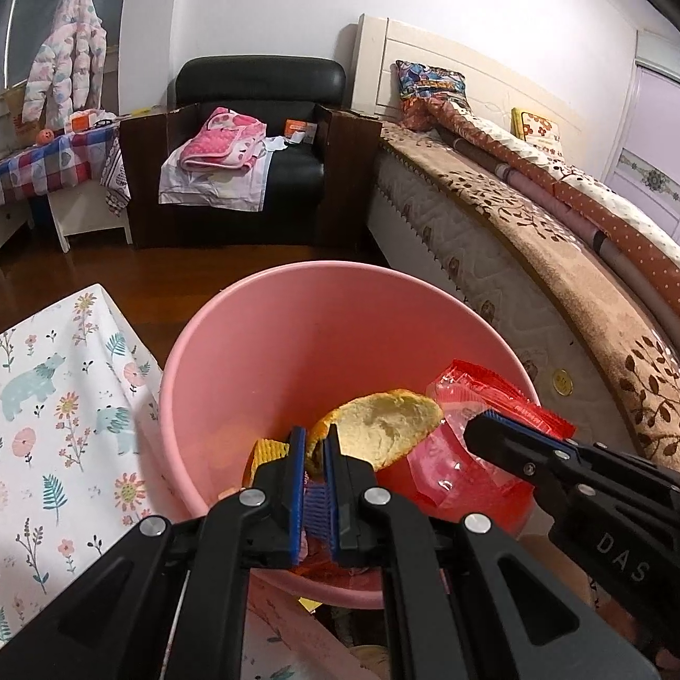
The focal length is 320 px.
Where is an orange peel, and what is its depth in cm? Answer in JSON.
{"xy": [382, 424], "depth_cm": 13.8}
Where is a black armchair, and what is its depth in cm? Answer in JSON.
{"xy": [295, 181], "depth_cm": 96.9}
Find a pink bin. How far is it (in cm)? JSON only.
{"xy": [267, 339], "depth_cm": 24.2}
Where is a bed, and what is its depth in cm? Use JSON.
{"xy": [554, 271], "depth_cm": 39.0}
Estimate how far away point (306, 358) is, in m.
0.286
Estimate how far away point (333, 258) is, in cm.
116.5
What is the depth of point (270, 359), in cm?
26.0
